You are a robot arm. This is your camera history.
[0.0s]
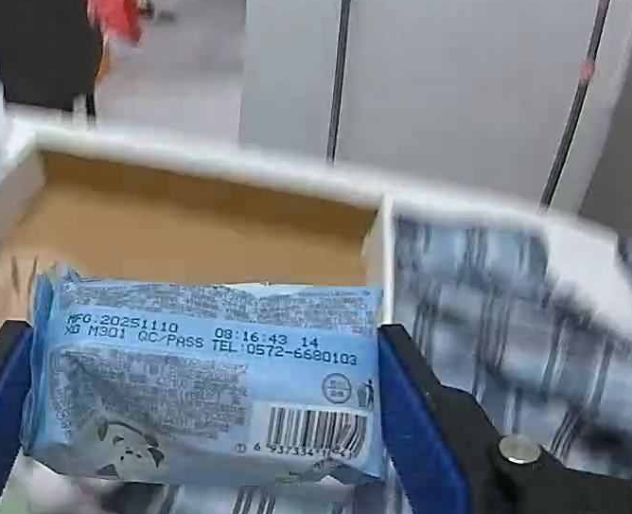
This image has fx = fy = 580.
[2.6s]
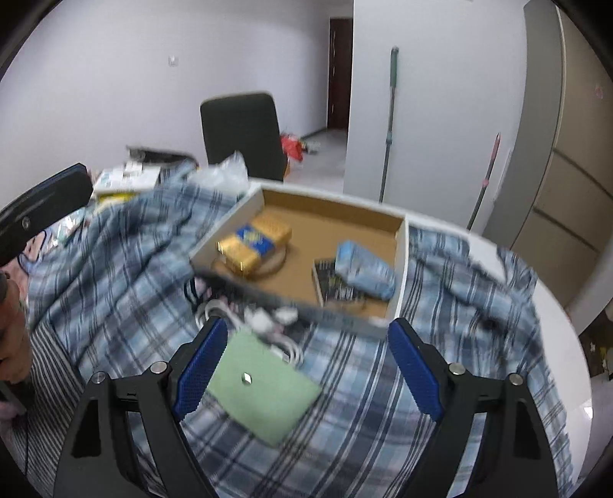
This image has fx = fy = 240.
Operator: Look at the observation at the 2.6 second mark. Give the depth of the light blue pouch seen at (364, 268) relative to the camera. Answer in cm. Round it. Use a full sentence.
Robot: Along the camera's viewing axis, the light blue pouch seen at (364, 268) is 25 cm out.
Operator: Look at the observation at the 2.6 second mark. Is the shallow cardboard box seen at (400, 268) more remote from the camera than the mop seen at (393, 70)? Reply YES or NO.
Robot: NO
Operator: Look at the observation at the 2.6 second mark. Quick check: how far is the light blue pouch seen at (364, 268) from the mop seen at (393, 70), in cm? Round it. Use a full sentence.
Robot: The straight-line distance between the light blue pouch seen at (364, 268) and the mop seen at (393, 70) is 121 cm.
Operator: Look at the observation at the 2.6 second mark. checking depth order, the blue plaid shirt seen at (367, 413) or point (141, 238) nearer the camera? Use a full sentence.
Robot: Between point (141, 238) and the blue plaid shirt seen at (367, 413), the nearer to the camera turns out to be the blue plaid shirt seen at (367, 413).
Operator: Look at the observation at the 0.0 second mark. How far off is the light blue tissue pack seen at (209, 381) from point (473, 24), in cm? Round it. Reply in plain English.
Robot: Straight-line distance, point (473, 24) to the light blue tissue pack seen at (209, 381): 131 cm.
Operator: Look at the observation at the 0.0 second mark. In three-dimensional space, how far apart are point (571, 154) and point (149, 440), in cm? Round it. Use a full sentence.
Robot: Measured in 3D, the distance from point (571, 154) to point (149, 440) is 147 cm.
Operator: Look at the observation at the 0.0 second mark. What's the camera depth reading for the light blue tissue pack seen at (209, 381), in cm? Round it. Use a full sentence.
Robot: Measured from the camera, the light blue tissue pack seen at (209, 381) is 10 cm away.
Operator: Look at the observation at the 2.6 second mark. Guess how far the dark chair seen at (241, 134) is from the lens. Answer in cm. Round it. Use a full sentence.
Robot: The estimated depth of the dark chair seen at (241, 134) from the camera is 95 cm.
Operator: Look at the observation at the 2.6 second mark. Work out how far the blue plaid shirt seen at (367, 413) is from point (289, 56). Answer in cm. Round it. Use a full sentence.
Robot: The estimated distance from point (289, 56) to the blue plaid shirt seen at (367, 413) is 329 cm.
